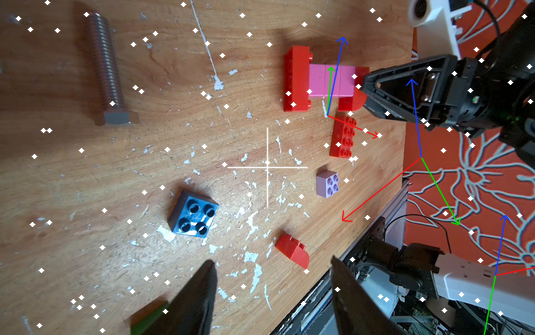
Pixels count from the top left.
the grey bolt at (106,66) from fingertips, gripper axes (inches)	4.2 to the left, 3.4 up, 2.9 forward
